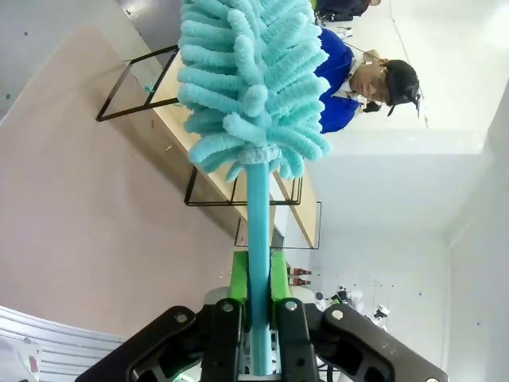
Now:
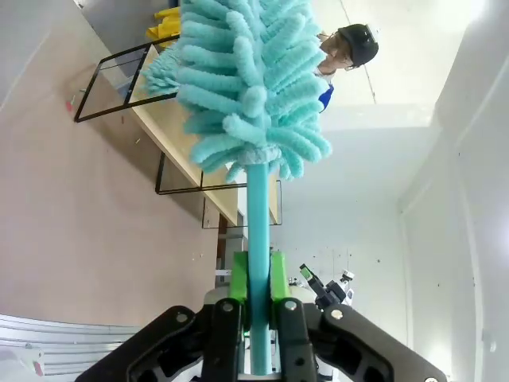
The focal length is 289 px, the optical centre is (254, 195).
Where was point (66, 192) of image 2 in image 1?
[80, 192]
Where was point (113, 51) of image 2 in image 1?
[160, 60]
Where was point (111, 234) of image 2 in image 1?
[128, 241]
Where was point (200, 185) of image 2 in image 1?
[230, 200]
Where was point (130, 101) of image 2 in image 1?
[152, 101]
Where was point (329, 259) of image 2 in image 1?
[370, 288]
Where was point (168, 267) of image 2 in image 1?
[190, 282]
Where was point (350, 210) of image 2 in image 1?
[395, 239]
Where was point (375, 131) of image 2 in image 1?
[425, 157]
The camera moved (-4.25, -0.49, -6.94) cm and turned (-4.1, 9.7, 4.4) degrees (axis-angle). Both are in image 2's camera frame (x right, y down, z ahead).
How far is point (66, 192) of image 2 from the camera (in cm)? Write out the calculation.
In image 1: (80, 192)
Lens distortion: too large to triangulate
Estimated depth ~ 52.6 cm
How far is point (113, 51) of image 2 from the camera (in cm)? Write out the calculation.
In image 1: (160, 60)
Lens distortion: too large to triangulate
Estimated depth ~ 165.1 cm
